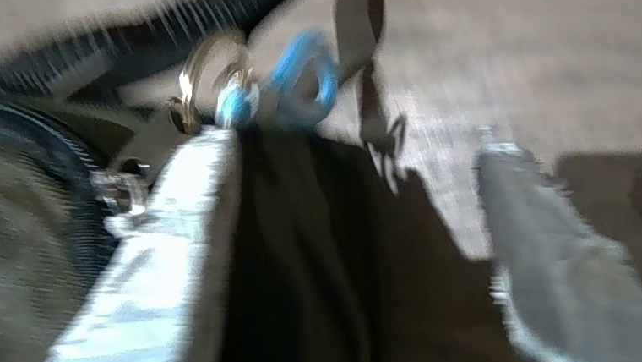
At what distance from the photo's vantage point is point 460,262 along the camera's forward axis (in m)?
0.266

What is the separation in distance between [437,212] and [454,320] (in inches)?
2.08

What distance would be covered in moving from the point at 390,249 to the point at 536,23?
0.422 ft

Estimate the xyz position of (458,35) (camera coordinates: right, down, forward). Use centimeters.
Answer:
(6.7, -7.1, 27.1)

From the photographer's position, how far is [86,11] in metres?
0.338

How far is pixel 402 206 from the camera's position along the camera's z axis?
0.275m

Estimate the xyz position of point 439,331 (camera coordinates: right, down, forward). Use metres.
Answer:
(0.058, 0.074, 0.266)

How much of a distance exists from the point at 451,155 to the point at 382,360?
0.352 ft

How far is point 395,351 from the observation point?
27.0 centimetres

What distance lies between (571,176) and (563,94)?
0.038 m

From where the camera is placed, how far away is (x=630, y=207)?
246 millimetres

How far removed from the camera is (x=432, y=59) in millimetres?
274

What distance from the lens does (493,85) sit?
26.5cm

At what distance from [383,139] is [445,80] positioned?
0.042 m

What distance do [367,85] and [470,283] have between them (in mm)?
111

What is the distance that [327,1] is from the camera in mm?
285

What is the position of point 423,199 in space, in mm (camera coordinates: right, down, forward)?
(51, 9, 272)

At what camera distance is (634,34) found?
24.8 cm
